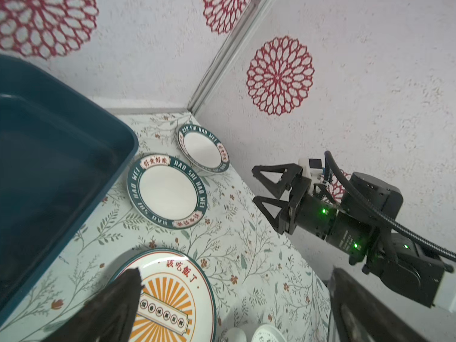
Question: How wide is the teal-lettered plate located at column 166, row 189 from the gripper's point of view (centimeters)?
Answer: Close to 17.6 cm.

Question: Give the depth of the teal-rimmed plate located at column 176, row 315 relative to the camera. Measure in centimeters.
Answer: I'd estimate 31.2 cm.

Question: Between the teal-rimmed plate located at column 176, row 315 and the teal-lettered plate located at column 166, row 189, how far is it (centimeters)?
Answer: My estimate is 22.5 cm.

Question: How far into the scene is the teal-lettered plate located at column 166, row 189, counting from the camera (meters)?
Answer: Roughly 0.448 m from the viewpoint.

